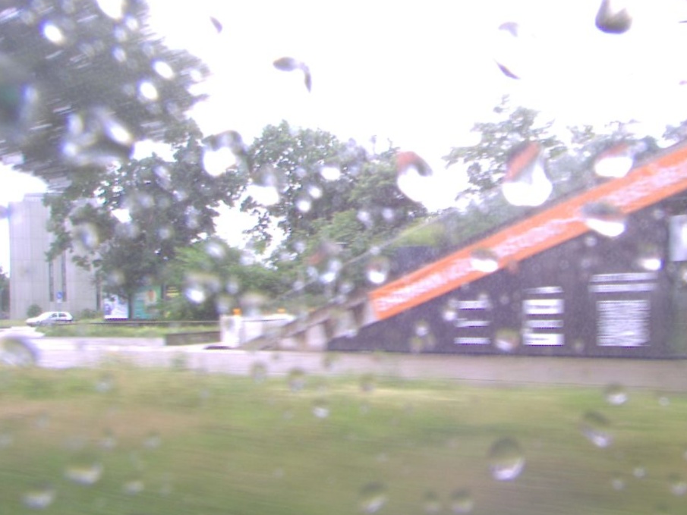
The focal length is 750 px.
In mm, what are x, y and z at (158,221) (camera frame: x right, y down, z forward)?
(-14026, -2576, 60720)

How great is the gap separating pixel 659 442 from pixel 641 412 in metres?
1.16

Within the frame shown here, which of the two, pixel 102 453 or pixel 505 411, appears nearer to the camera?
pixel 102 453

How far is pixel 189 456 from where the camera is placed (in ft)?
21.3

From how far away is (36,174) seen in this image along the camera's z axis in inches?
306

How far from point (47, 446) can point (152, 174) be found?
57.4 m

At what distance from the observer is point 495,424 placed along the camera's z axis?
7445 mm

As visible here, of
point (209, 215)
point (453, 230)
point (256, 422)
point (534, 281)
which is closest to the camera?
point (256, 422)

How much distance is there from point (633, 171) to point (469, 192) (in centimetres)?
3578

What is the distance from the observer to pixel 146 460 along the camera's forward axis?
6394 millimetres

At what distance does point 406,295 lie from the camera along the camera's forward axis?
1998 centimetres

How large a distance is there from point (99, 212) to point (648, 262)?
53293mm

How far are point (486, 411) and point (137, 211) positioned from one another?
54842mm

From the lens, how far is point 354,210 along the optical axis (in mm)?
57158

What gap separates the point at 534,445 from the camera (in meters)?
6.51

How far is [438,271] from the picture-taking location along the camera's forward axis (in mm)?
19331

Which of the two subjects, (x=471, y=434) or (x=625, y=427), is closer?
(x=625, y=427)

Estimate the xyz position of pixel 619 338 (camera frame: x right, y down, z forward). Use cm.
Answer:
(613, 171, 1586)

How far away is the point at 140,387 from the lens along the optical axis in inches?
464

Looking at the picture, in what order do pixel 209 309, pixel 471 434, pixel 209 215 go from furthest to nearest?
1. pixel 209 215
2. pixel 209 309
3. pixel 471 434

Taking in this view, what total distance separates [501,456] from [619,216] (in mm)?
11572

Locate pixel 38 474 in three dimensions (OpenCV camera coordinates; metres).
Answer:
(-2.22, 1.54, 5.73)

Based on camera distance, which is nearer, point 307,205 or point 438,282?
point 438,282
